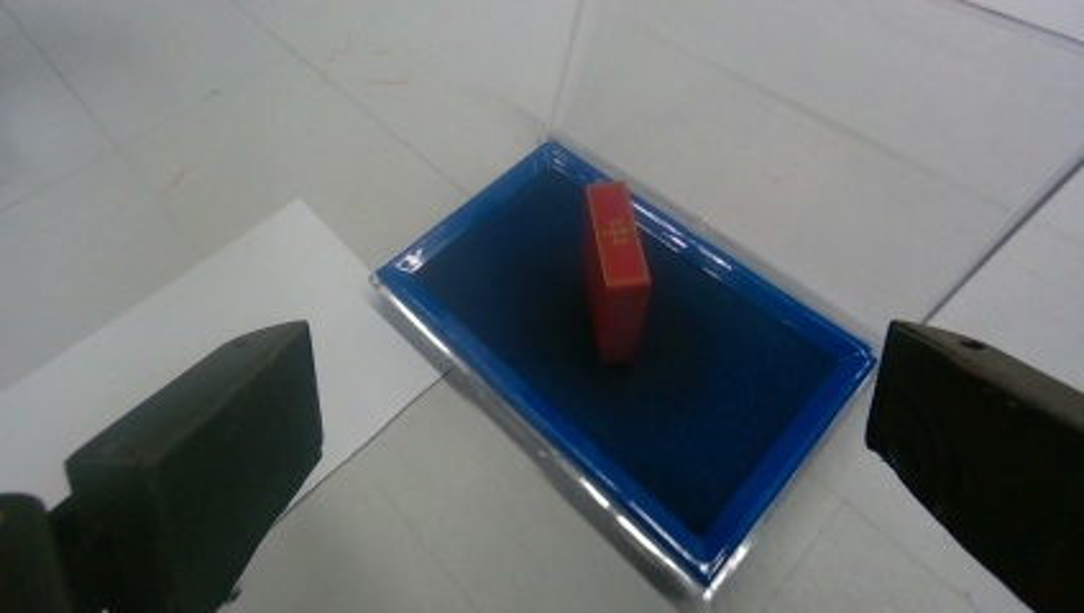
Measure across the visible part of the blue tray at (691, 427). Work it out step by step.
Actual size ≈ 13.1 cm
Edge pixels: (453, 215), (794, 471)
Size in the image = sqrt((794 - 453)^2 + (471 - 215)^2) = 426 px
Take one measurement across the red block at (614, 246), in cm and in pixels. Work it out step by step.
Actual size ≈ 4.8 cm
Edge pixels: (606, 185), (629, 360)
Size in the image = sqrt((629 - 606)^2 + (360 - 185)^2) = 177 px
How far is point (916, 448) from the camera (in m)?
0.081
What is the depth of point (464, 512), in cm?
15.9
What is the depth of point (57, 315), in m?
0.204
